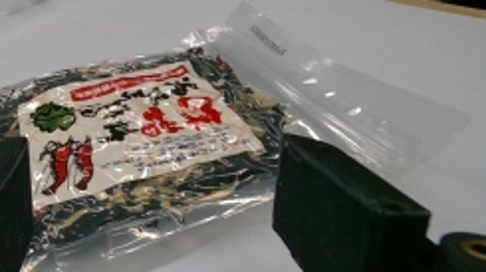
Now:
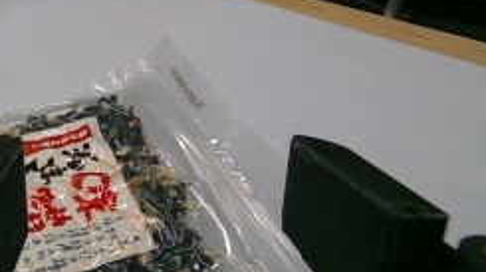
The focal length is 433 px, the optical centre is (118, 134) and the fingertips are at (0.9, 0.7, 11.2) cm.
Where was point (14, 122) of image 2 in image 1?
[114, 66]
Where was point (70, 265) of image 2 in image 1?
[189, 158]
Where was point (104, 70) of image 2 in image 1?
[183, 32]
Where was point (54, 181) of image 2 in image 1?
[162, 103]
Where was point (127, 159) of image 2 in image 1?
[225, 88]
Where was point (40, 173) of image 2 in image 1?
[147, 98]
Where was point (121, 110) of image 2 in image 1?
[209, 57]
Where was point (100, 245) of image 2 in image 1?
[213, 145]
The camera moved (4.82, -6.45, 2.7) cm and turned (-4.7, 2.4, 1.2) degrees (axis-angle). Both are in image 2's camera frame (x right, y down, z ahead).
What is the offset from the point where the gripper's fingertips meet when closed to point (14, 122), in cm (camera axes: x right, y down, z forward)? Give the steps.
Same point in image 1: (114, 66)
Lens distortion: small
Without the rotation = (114, 66) rotated by (4.7, -2.4, -1.2) degrees = (94, 29)
Parallax in y = 29 - 122 = -93 px
Pixels from centre = 29 - 134 = -105 px
Depth = (focal length * move down - pixels from centre * move ahead) / parallax = (433 * (-6.45) - (-105) * 2.7) / (-93) = (-2792.85 - (-283.5)) / (-93) = -2509.35 / (-93) = 27.0 cm
Right of the camera = (x - centre x) * depth / focal length = (14 - 118) * 27.0 / 433 = -6.5 cm
Down from the camera = (y - centre y) * depth / focal length = (122 - 134) * 27.0 / 433 = -0.7 cm
Offset = (right, down, depth) - fingertips = (-6.5, -0.7, 27.0) - (0.9, 0.7, 11.2) = (-7.4, -1.4, 15.8) cm
Would closing now pinch that exact spot? no
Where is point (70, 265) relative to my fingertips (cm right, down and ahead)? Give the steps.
Same point in image 1: (189, 158)
Lens distortion: small
Without the rotation = (189, 158) rotated by (4.7, -2.4, -1.2) degrees = (171, 121)
Parallax in y = 121 - 265 = -144 px
Pixels from centre = 121 - 134 = -13 px
Depth = (focal length * move down - pixels from centre * move ahead) / parallax = (433 * (-6.45) - (-13) * 2.7) / (-144) = (-2792.85 - (-35.1)) / (-144) = -2757.75 / (-144) = 19.2 cm
Right of the camera = (x - centre x) * depth / focal length = (70 - 118) * 19.2 / 433 = -2.1 cm
Down from the camera = (y - centre y) * depth / focal length = (265 - 134) * 19.2 / 433 = 5.8 cm
Offset = (right, down, depth) - fingertips = (-2.1, 5.8, 19.2) - (0.9, 0.7, 11.2) = (-3.0, 5.1, 8.0) cm
Would closing now pinch that exact spot? no
